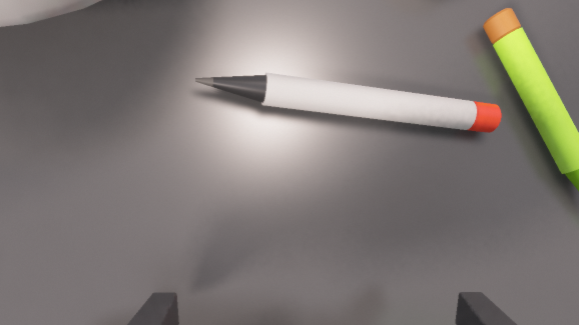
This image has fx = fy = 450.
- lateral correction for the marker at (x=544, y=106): right
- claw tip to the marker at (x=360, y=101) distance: 3 inches
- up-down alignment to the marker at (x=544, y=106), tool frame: up: 2 inches
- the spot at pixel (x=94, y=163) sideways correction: left: 3 inches
